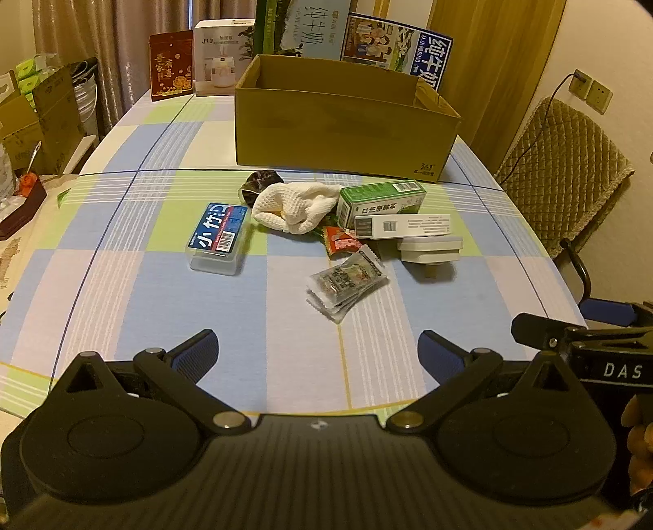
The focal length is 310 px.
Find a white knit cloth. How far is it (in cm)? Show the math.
Pixel: (293, 206)
Opposite edges: (252, 208), (332, 208)
Span in pixels = 332 - 252 = 80 px
True span ≈ 9.2 cm
Distance from the camera = focal length × true span / span in pixels = 310 × 9.2 / 80 = 35.6 cm
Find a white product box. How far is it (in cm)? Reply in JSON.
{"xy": [223, 43], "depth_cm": 52.3}
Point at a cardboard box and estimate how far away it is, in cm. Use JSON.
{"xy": [305, 113], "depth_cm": 38.3}
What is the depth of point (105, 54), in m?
1.00
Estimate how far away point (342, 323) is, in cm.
29.6
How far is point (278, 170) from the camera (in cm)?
45.3
